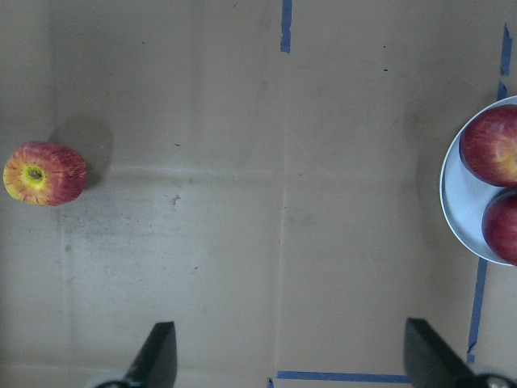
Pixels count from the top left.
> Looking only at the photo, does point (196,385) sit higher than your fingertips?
No.
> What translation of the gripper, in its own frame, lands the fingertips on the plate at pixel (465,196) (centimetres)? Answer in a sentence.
The arm brings its fingertips to the plate at pixel (465,196) by translating the gripper 21.2 centimetres to the right, 3.1 centimetres up and 25.8 centimetres forward.
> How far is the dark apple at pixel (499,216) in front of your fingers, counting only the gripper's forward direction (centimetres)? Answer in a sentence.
The along-axis distance from the fingertips to the dark apple at pixel (499,216) works out to 22.6 centimetres.
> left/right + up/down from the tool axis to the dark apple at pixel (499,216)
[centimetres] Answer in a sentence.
The gripper is lined up with the dark apple at pixel (499,216) once it moves 23.1 centimetres to the right and 1.3 centimetres up.
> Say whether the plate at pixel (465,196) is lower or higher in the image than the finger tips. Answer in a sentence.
In the image, the plate at pixel (465,196) appears higher than the finger tips.
